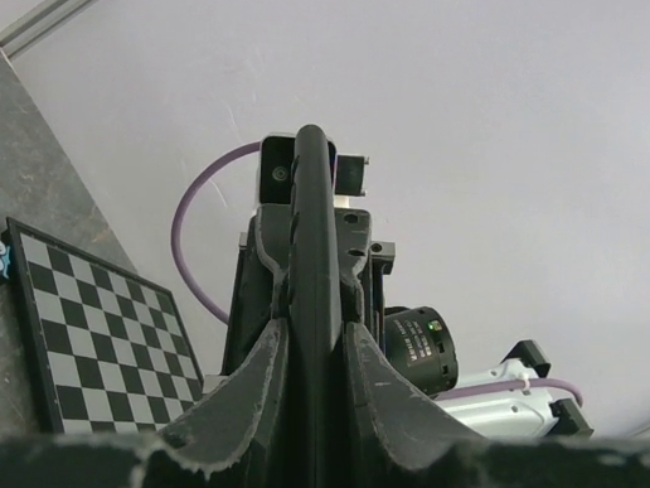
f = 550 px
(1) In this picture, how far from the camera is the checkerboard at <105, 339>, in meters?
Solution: Around 0.620 m.
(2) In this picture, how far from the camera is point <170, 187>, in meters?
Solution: Around 0.854 m.
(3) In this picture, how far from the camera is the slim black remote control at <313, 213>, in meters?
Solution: Around 0.151 m.
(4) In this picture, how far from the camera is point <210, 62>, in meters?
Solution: Around 0.836 m.
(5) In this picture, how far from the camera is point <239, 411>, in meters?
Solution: Around 0.084 m.
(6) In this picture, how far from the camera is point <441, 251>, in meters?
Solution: Around 0.830 m.
